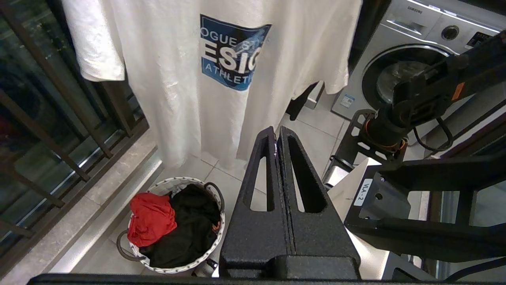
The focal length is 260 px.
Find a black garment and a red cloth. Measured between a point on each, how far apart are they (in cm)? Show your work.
Black garment: pixel (183, 244), depth ~ 96.1 cm
Red cloth: pixel (153, 219), depth ~ 95.3 cm
Difference across the image ~ 14.6 cm
Depth difference = 96.1 - 95.3 = 0.8 cm
Distance = sqrt(difference across the image**2 + depth difference**2) = sqrt(14.6**2 + 0.8**2) = 14.6 cm
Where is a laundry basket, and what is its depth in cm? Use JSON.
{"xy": [172, 184], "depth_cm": 108.5}
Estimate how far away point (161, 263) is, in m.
0.918
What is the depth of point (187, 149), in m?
0.714
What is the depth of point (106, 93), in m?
0.978
